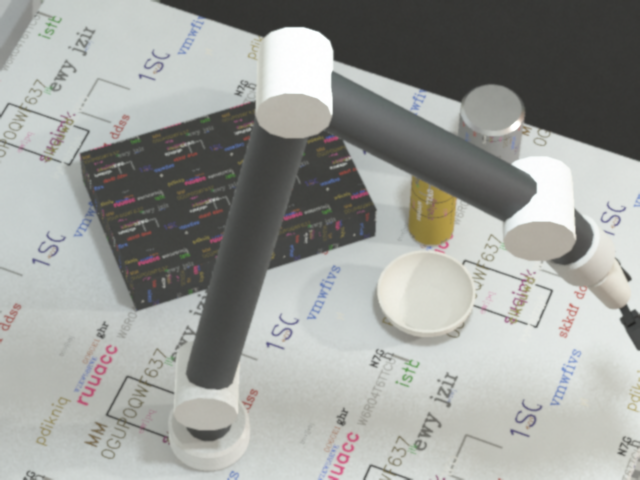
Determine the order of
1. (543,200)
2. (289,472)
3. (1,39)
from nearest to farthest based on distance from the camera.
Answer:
(543,200) < (289,472) < (1,39)

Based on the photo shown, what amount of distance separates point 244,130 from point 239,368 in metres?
0.296

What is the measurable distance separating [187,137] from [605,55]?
25.91 inches

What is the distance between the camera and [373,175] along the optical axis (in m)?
2.982

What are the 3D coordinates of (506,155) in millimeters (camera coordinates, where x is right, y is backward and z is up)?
(215, -2923, 98)

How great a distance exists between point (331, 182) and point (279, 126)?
0.659 metres

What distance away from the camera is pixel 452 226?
2912 millimetres

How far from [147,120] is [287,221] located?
25.6 cm

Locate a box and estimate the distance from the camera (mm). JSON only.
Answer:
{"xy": [190, 194], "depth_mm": 2895}

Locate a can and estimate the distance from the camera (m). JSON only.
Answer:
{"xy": [493, 121], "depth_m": 2.891}

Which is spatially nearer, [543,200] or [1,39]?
[543,200]

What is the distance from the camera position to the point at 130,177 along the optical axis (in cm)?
290.8

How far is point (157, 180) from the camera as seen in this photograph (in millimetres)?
2906

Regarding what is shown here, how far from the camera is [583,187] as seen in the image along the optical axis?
297.5 centimetres

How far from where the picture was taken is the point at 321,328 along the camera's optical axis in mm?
2860

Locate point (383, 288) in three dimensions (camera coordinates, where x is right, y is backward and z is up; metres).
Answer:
(0.072, -2.861, -0.055)

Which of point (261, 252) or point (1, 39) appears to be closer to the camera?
point (261, 252)

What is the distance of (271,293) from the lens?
288.6 cm

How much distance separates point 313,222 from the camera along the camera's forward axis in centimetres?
287.5
